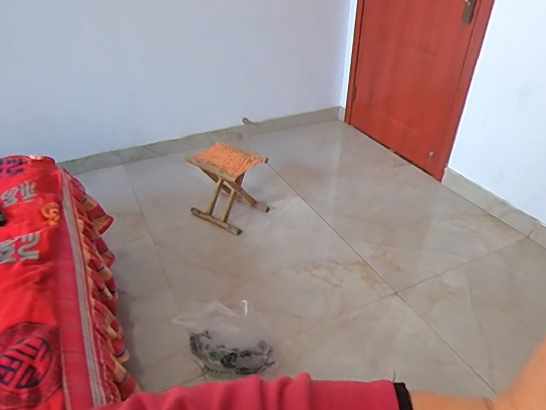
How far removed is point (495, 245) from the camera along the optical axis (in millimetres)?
1761

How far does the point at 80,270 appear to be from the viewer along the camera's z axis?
1044 mm

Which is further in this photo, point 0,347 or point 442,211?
point 442,211

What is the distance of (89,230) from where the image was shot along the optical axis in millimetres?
1233

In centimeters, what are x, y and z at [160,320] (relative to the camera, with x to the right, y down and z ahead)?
(-39.3, 40.3, 139.2)

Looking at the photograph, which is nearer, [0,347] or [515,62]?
[0,347]

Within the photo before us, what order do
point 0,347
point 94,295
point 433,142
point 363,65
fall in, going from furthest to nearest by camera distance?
point 363,65, point 433,142, point 94,295, point 0,347

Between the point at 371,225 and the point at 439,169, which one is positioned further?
the point at 439,169

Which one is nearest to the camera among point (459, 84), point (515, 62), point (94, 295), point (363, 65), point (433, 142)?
point (94, 295)

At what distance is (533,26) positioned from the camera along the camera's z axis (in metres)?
1.54

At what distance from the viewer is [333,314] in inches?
56.60

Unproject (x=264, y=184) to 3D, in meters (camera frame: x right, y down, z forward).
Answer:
(-0.042, -0.102, 2.018)

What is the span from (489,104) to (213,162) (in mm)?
1256

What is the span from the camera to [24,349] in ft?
2.49

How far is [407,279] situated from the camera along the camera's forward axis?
1.56 m

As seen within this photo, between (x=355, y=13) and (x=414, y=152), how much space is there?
2.881ft

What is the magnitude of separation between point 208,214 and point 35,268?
3.039ft

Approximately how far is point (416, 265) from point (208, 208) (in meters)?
0.94

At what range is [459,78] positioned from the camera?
5.991 feet

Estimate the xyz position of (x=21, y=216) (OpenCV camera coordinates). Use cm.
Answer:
(-65.8, 3.1, 104.1)

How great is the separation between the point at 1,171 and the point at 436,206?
1.82m

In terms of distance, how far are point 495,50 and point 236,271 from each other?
141.5 centimetres

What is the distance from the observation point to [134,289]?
4.853 feet
